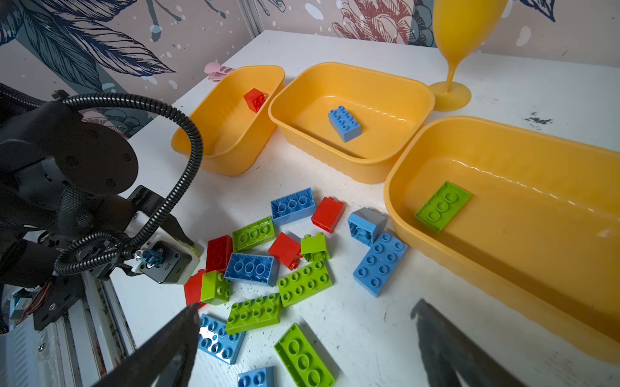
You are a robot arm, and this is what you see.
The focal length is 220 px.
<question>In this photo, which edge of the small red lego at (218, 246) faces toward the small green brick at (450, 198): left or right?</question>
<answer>right</answer>
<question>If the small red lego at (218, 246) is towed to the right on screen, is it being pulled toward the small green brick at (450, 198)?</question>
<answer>yes</answer>
